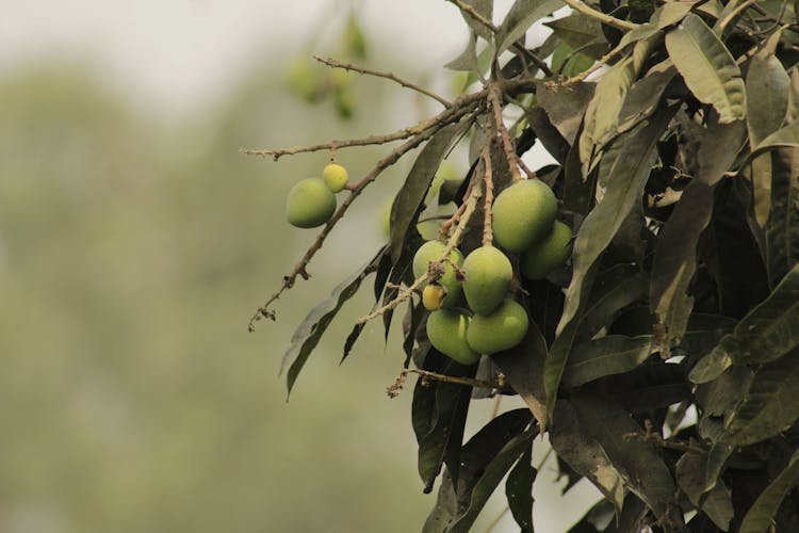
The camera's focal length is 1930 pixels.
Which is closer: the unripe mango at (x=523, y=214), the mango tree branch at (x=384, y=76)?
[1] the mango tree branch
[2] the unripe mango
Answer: 2
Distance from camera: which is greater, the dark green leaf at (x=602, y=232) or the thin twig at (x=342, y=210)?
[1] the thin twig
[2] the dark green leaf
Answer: 1
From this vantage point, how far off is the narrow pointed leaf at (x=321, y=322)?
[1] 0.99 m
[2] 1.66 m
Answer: 2
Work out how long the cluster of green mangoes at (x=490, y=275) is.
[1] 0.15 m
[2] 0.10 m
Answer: 1
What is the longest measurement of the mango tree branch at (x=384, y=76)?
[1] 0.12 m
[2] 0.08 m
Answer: 1
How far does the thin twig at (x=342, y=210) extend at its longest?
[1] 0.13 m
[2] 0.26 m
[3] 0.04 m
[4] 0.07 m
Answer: 2
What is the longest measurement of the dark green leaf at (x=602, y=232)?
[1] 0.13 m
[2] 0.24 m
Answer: 2
